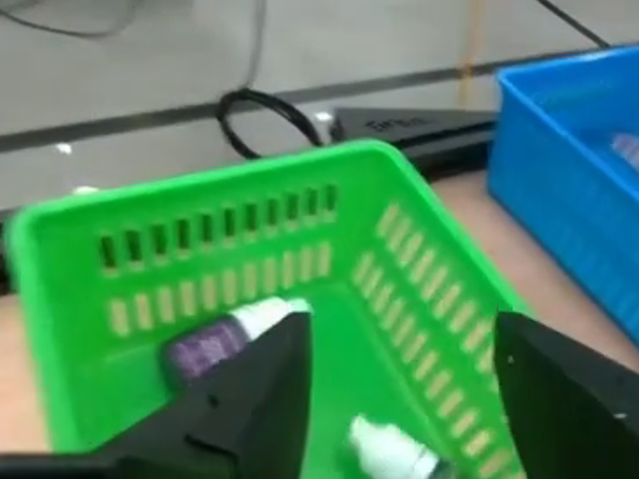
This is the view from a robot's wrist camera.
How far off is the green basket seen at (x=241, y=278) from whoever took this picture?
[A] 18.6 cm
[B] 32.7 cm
A
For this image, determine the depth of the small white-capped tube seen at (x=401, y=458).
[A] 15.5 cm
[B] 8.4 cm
A
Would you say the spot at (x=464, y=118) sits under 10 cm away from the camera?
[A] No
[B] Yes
A
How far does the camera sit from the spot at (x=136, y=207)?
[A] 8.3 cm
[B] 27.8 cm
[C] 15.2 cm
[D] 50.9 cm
C
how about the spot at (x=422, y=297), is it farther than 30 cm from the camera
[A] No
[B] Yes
A
